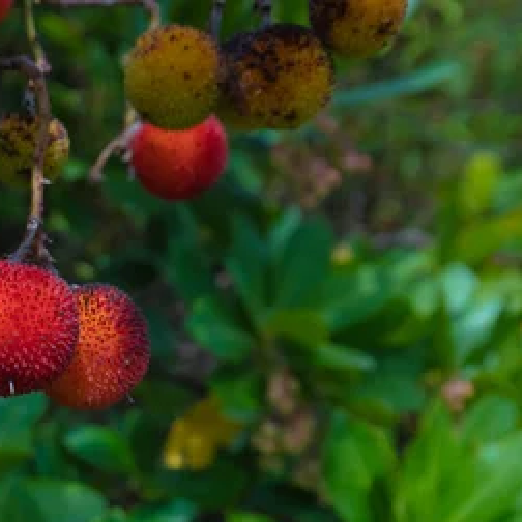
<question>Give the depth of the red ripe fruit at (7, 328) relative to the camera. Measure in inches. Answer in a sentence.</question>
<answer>From where the picture was taken, the red ripe fruit at (7, 328) is about 8.8 in away.</answer>
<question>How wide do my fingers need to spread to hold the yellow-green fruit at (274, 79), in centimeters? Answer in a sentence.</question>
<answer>The width across the yellow-green fruit at (274, 79) works out to 1.8 cm.</answer>
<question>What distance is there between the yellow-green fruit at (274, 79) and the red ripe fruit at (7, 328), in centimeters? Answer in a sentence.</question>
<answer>Going straight from the yellow-green fruit at (274, 79) to the red ripe fruit at (7, 328) covers 5.9 cm.</answer>
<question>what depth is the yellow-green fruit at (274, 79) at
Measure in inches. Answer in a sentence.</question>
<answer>In this image, the depth of the yellow-green fruit at (274, 79) is roughly 9.7 in.</answer>
